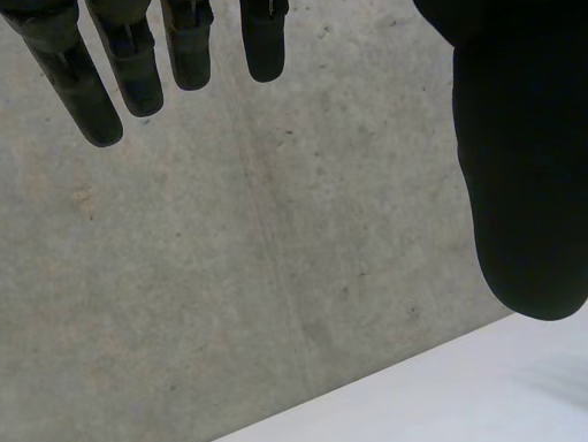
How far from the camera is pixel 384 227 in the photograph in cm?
77.4

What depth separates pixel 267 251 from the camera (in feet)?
2.320

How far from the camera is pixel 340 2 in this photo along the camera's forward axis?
2.476 feet

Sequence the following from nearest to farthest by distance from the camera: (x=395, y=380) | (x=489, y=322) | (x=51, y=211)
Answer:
(x=51, y=211) → (x=395, y=380) → (x=489, y=322)

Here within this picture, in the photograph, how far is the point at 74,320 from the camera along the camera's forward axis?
615 mm

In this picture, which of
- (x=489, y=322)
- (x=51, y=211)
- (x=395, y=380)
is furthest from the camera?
(x=489, y=322)

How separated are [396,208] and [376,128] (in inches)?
5.52

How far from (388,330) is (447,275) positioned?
0.489 ft

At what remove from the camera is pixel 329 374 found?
736 millimetres

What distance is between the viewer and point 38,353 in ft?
1.967

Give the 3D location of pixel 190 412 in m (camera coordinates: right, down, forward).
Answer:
(-0.156, 0.290, 0.662)

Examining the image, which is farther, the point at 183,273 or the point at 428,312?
the point at 428,312

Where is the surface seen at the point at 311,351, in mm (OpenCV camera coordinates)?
(28, 213, 727)

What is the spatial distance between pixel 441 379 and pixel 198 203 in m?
0.450

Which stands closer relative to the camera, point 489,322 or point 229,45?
point 229,45

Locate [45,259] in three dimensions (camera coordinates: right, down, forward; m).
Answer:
(-0.342, 0.053, 0.605)

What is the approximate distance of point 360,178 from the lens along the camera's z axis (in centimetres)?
76.1

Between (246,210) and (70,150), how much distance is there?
0.862 feet

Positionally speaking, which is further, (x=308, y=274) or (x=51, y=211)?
(x=308, y=274)

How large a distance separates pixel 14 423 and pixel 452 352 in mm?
673

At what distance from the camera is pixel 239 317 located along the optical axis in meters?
0.690

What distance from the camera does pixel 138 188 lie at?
2.121 ft

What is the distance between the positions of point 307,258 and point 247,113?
0.806 ft
